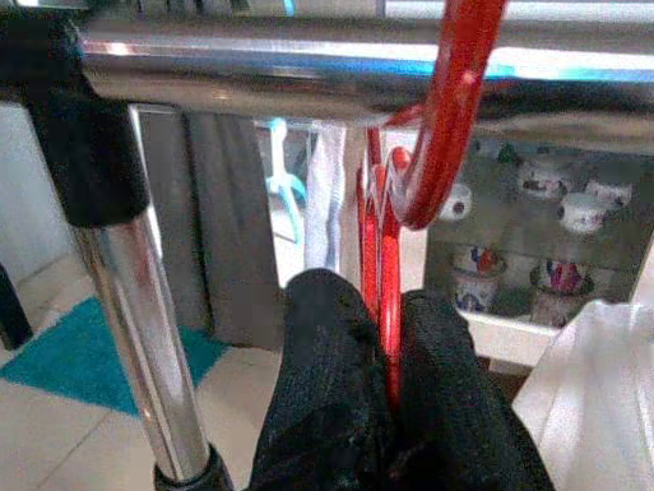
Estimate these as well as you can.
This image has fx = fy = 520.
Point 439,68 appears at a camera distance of 68 millimetres.
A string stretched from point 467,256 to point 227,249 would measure 558 millimetres.
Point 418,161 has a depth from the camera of 68 millimetres.
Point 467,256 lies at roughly 709 millimetres from the camera.
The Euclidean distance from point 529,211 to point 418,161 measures 666 millimetres.
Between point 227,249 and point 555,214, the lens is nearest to point 555,214.
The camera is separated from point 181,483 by 196 millimetres.
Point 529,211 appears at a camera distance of 681 millimetres.
